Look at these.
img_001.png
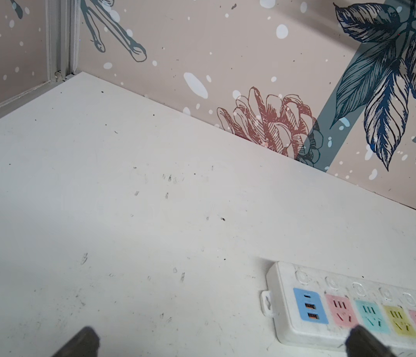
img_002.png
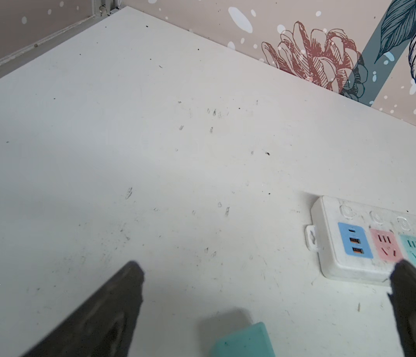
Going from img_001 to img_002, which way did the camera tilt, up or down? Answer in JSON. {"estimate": "down"}
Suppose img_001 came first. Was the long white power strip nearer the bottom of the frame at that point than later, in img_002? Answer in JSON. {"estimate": "yes"}
